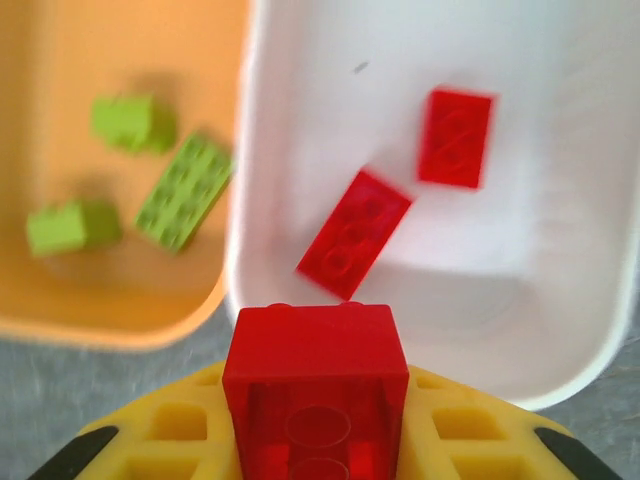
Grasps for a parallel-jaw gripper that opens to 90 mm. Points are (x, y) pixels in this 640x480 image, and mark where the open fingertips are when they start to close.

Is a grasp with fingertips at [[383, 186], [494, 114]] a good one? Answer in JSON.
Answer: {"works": false, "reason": "blocked"}

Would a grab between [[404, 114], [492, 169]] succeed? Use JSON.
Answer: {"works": true}

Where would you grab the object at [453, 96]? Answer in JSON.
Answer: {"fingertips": [[396, 138], [500, 152]]}

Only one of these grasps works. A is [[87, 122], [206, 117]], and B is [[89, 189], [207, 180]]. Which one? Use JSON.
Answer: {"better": "A", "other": "misses"}

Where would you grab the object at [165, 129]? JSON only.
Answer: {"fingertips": [[147, 165], [151, 94]]}

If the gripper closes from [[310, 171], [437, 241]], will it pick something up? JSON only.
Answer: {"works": false, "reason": "blocked"}

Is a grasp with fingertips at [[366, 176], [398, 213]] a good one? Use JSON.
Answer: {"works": false, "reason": "too_narrow"}

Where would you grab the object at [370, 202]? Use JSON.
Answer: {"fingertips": [[327, 187], [413, 234]]}

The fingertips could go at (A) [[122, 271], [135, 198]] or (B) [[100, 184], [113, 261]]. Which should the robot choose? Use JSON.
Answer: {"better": "B", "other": "slips"}

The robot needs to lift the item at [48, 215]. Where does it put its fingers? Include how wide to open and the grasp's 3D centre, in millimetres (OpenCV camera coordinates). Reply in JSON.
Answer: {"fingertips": [[84, 185], [88, 265]], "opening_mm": 47, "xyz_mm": [-139, -6, 228]}

